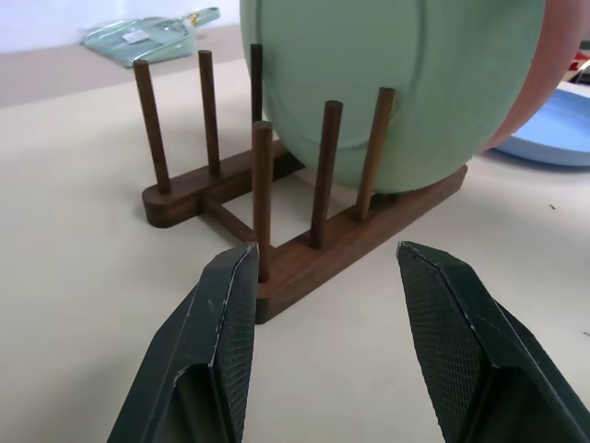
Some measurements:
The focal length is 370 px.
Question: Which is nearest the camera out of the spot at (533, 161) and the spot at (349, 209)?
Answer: The spot at (349, 209)

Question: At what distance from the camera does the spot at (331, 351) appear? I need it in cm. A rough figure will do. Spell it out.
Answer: Sixteen centimetres

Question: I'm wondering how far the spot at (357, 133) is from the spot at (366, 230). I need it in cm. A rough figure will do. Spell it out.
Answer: Five centimetres

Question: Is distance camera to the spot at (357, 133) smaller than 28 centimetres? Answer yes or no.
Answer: Yes

